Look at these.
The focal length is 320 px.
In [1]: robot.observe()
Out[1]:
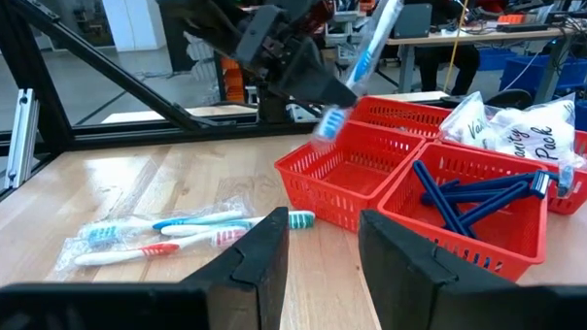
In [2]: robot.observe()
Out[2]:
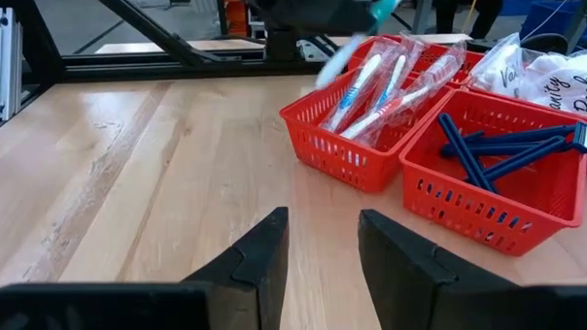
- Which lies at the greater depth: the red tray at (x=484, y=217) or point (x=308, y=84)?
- point (x=308, y=84)
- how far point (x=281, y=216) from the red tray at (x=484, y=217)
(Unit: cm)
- 18.6 cm
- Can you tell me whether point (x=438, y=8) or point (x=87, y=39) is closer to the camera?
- point (x=438, y=8)
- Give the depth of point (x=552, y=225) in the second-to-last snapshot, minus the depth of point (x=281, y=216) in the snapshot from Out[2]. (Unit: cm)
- 21.5 cm
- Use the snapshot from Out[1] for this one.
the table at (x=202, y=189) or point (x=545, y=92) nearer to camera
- the table at (x=202, y=189)
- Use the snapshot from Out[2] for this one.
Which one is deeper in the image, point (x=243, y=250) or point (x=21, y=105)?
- point (x=21, y=105)
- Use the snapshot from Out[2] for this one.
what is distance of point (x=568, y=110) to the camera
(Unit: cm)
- 30.4 cm
